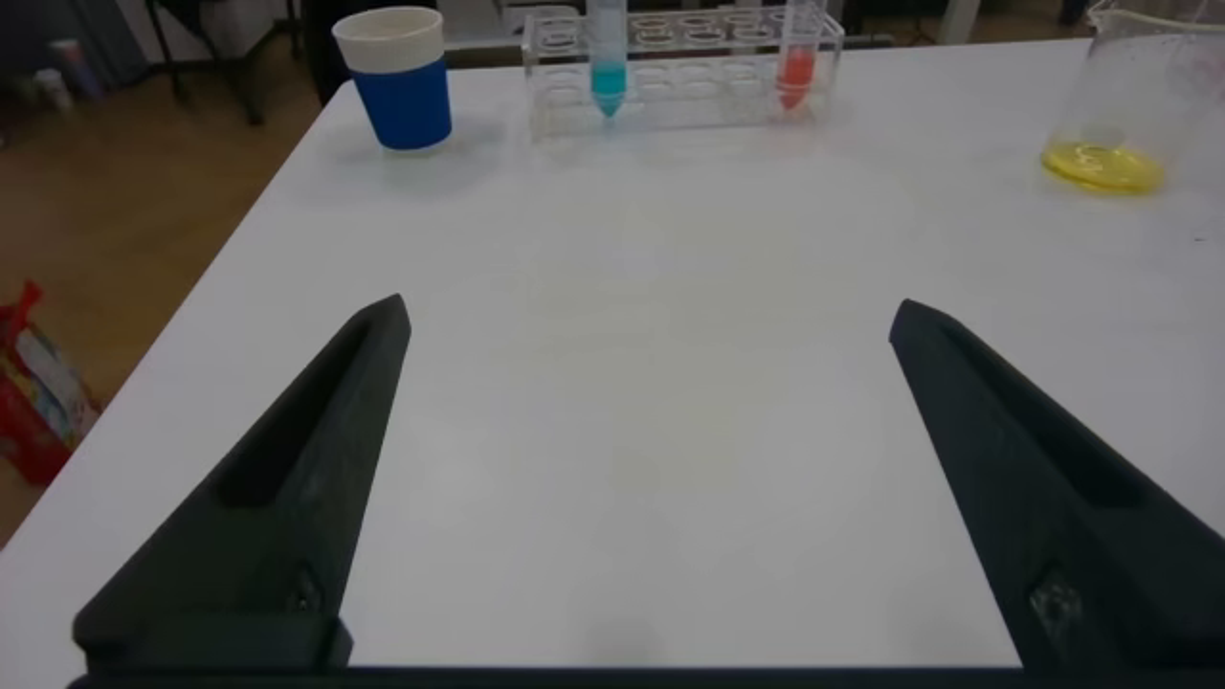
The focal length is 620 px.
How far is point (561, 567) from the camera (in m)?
0.24
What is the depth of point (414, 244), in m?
0.40
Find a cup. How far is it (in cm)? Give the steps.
Pixel: (389, 39)
Opposite edges: (355, 83), (445, 75)
Size in the image = √((445 - 355)² + (83 - 75)²) = 90 px
True size ≈ 6.4 cm
Distance from the camera = focal length · true size / size in the image = 620 · 6.4 / 90 = 44.1 cm
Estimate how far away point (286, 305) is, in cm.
35.8
